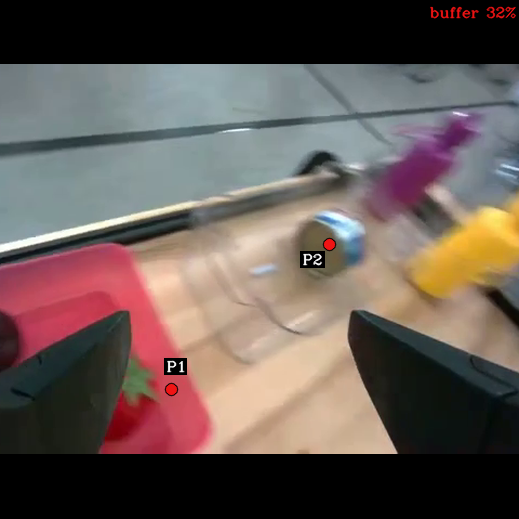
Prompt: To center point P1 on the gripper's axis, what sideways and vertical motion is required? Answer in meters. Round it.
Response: To center point P1 on the tool axis, the gripper moves 0.04 m left and 0.14 m down.

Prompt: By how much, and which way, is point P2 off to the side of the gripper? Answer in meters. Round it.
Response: Centering the tool tip on point P2 calls for a sideways translation of 0.13 m right.

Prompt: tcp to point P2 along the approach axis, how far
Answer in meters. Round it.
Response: Counting only the direction the gripper points, point P2 is ahead of the jaw tips by 0.31 m.

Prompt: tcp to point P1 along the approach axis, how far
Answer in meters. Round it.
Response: In the gripper's forward direction, the gap from the tips to point P1 measures 0.14 m.

